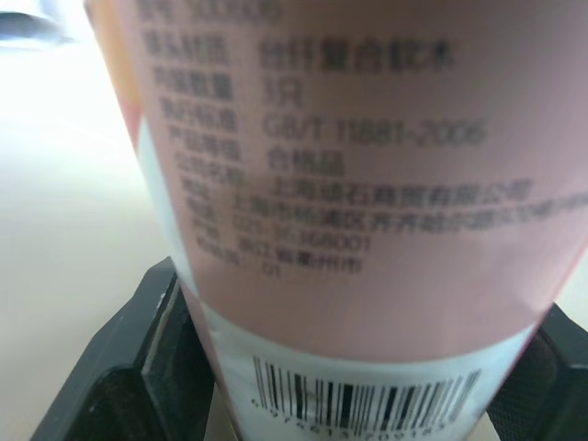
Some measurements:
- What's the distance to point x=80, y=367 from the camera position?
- Depth: 2.2 inches.
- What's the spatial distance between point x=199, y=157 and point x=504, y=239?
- ~1.5 inches
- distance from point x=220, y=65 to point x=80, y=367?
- approx 2.0 inches
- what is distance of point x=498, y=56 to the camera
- Approximately 1.3 inches.
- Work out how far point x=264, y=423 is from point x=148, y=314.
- Just about 1.1 inches.
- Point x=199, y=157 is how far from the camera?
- Approximately 1.7 inches.
